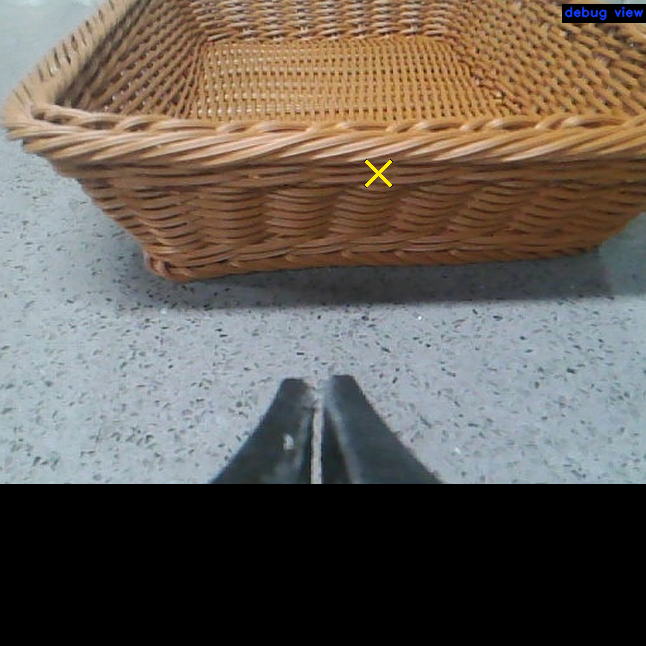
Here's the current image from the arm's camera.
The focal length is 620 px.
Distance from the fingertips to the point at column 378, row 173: 4 in.
